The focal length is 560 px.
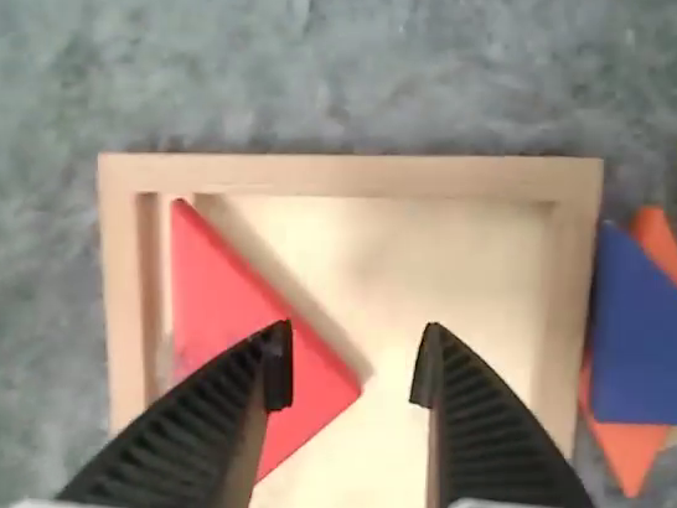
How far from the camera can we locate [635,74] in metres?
0.14

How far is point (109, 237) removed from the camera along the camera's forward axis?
0.15 m

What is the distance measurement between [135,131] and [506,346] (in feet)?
0.38

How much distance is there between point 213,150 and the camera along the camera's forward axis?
0.15 meters

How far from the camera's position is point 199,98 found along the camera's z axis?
0.15 m

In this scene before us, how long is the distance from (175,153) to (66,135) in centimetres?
3.2

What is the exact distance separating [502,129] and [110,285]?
113 mm

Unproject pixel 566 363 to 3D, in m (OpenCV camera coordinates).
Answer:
(0.058, 0.028, 0.148)

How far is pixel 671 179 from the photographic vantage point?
14.1 cm

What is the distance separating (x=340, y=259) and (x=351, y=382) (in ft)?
0.11

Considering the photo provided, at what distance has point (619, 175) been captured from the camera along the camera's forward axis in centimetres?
14.2

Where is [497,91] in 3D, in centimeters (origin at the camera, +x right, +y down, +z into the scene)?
(3.9, -4.1, 14.1)

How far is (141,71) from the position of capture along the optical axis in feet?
0.49

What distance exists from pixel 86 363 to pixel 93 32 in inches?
3.73

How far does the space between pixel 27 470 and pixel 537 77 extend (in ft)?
0.62

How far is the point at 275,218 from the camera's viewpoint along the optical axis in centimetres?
15.0

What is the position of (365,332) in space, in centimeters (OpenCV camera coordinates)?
(0.7, 2.1, 15.4)

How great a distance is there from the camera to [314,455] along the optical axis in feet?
0.54
